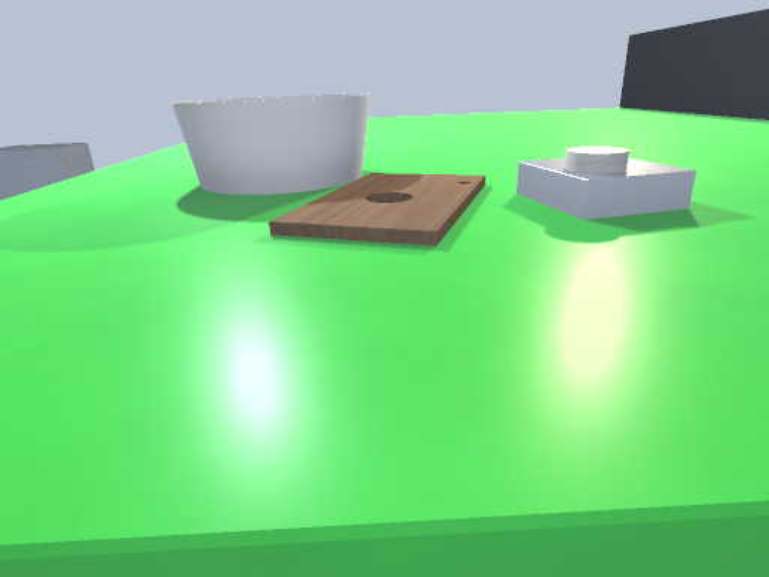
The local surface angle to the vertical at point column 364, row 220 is 89°.
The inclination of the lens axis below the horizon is 22°.
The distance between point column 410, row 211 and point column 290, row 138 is 152 mm.
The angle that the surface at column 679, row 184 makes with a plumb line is 0°.
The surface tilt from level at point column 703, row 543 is 90°.
